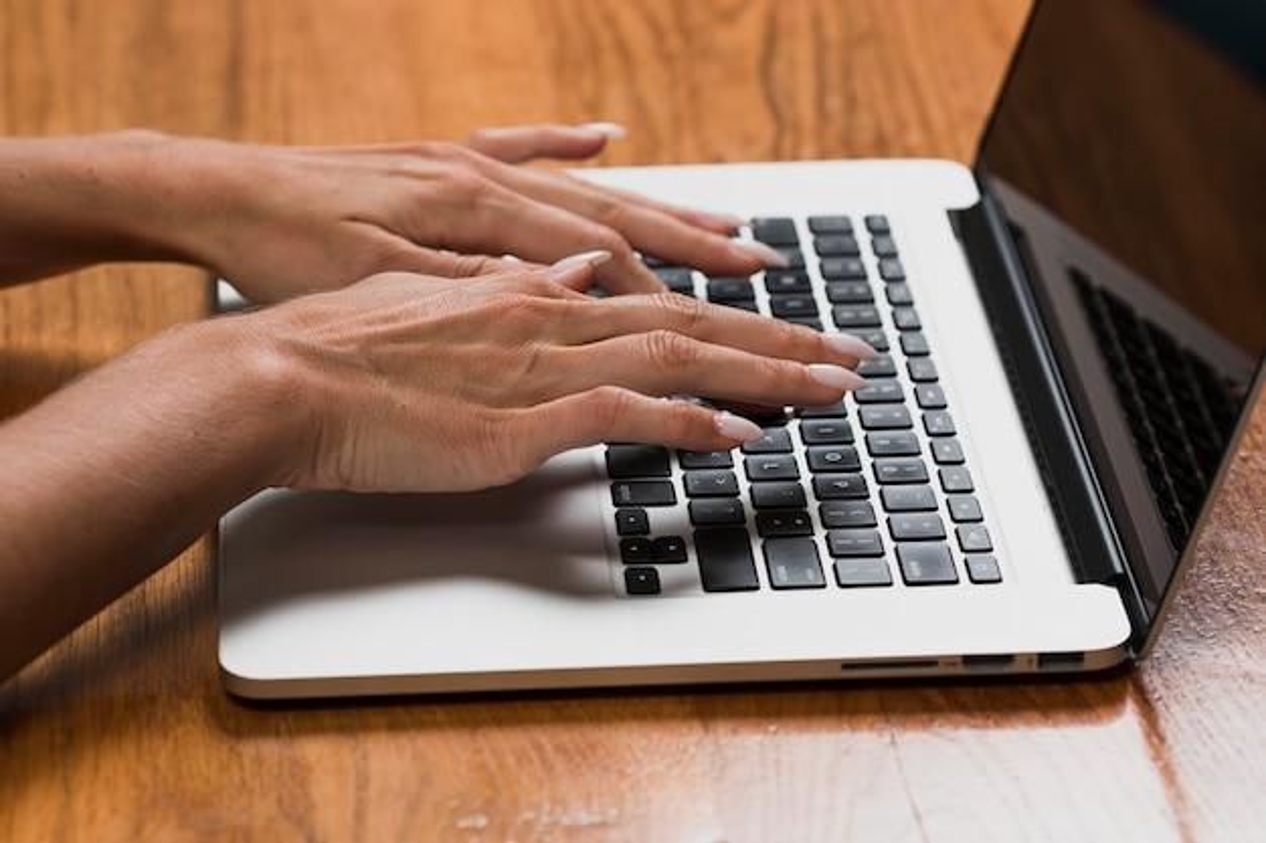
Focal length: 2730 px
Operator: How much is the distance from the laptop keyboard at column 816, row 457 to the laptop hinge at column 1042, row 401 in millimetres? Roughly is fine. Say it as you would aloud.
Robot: Seventy millimetres.
